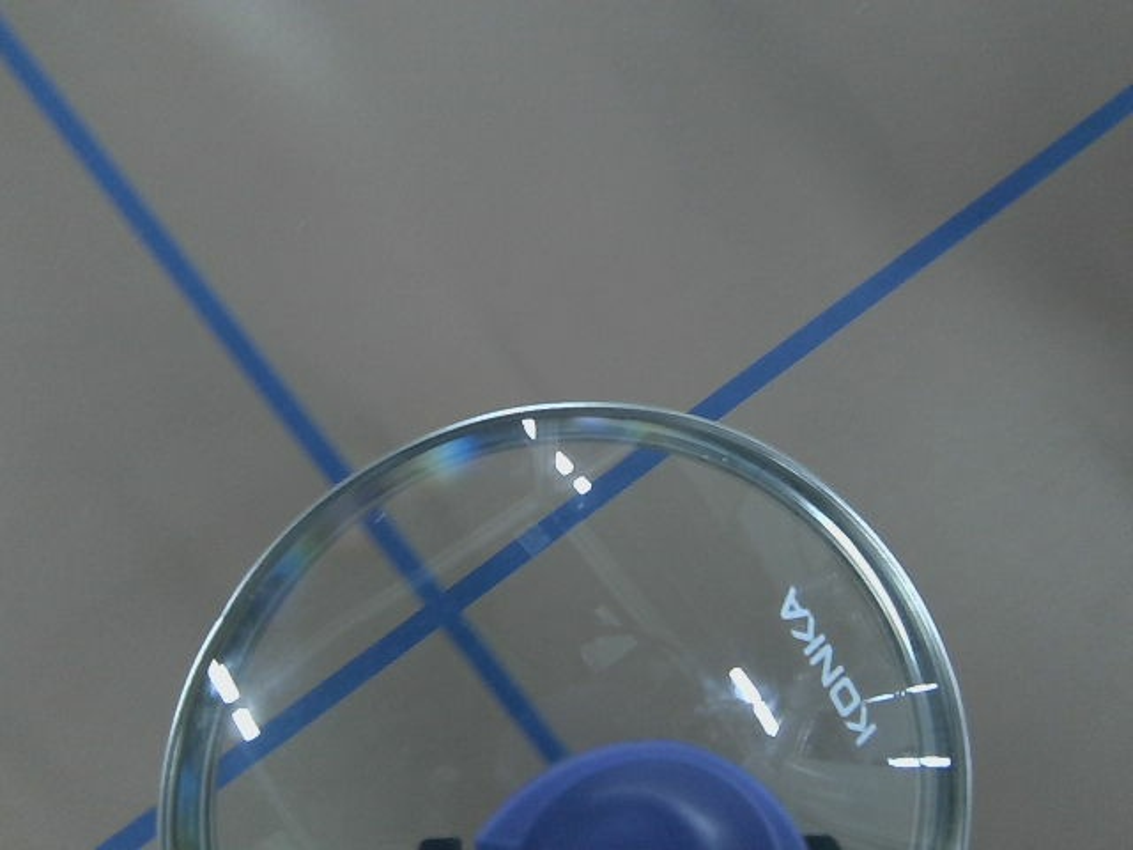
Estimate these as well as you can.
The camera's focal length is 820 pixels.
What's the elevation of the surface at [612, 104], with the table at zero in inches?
0.0

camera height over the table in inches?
12.6

